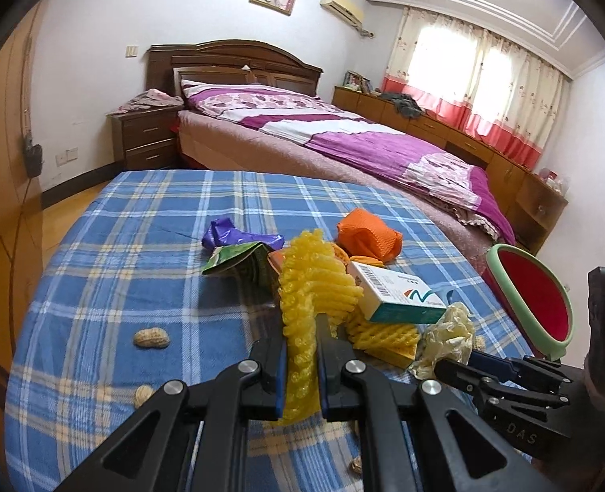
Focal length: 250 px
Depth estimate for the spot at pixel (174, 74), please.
127.9 centimeters
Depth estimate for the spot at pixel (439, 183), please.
75.5 centimeters
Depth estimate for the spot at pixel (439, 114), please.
260.0 centimeters
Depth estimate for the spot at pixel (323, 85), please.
281.7 centimeters
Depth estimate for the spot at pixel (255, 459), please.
10.2 centimeters
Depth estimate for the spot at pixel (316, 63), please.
245.9 centimeters
